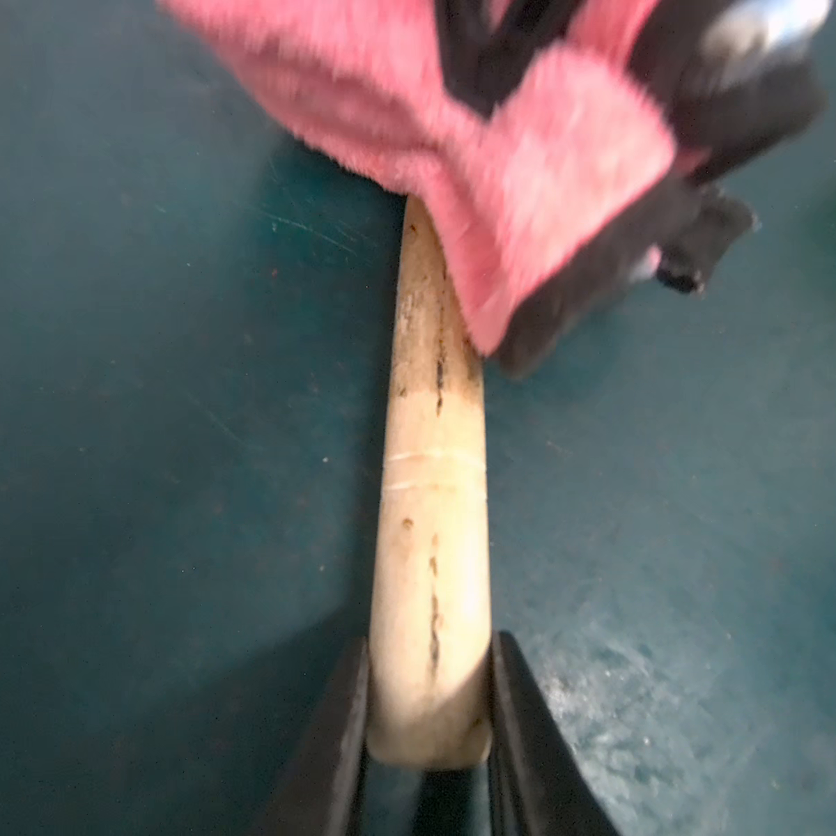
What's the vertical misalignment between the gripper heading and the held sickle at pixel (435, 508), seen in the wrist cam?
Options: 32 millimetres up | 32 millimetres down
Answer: 32 millimetres up
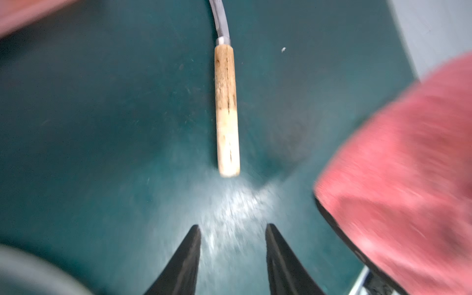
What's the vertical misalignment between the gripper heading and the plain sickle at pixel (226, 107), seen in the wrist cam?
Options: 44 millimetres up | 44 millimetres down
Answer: 44 millimetres up
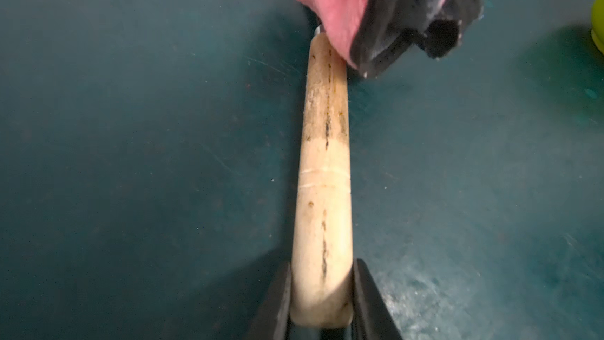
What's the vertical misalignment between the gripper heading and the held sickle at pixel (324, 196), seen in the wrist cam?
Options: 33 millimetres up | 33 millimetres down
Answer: 33 millimetres up
